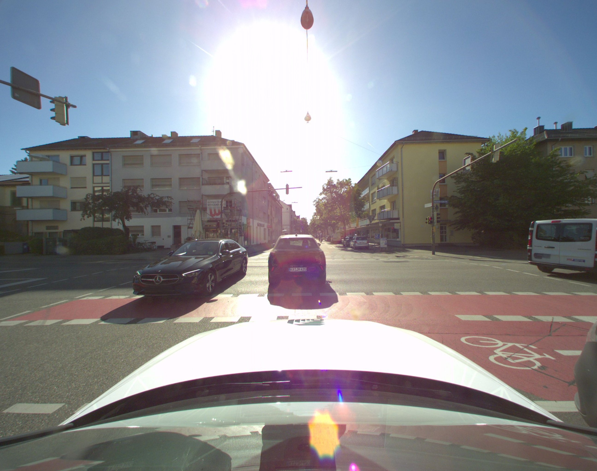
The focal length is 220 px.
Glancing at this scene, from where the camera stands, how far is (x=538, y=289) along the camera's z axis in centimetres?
583

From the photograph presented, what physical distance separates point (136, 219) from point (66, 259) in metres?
10.4

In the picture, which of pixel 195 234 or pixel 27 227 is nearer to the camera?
pixel 195 234

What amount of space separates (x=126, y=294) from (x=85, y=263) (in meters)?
12.6

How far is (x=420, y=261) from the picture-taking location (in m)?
12.2

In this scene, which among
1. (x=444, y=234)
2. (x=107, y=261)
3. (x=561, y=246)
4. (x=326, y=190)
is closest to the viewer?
(x=561, y=246)

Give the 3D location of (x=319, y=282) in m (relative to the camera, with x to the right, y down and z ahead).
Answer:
(0.51, 1.41, 6.67)

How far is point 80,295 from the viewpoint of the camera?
6.19 m

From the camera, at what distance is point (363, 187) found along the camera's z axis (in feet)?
155

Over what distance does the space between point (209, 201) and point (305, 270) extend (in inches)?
818

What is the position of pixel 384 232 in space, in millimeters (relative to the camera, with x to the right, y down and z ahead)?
(12169, -260, 33324)

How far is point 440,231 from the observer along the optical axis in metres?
25.7

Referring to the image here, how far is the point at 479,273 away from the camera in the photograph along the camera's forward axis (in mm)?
8117

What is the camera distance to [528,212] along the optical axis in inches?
690

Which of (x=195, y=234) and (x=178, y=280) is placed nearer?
(x=178, y=280)

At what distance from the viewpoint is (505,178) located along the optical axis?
18.9 meters

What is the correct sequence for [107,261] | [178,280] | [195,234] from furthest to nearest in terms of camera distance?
[195,234], [107,261], [178,280]

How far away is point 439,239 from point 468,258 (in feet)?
41.8

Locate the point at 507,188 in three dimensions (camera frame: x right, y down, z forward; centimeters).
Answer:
(1793, -391, 1951)

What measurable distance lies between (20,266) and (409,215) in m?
31.9

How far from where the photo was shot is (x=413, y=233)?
25852 mm

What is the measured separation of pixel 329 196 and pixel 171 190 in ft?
72.9
